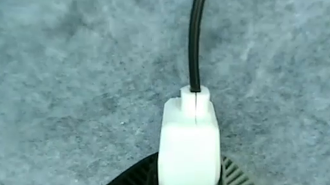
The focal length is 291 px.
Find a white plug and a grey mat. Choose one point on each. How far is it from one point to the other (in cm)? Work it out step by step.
White plug: at (189, 140), depth ≈ 9.8 cm
Grey mat: at (55, 62), depth ≈ 10.2 cm
Offset in the image plane ≈ 5.3 cm
Depth offset = 10.2 − 9.8 = 0.4 cm
Straight-line distance = √(offset in the image plane² + depth offset²) = √(5.3² + 0.4²) = 5.3 cm
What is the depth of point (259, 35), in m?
0.10
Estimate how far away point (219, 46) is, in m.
0.10
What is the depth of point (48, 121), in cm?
11.6
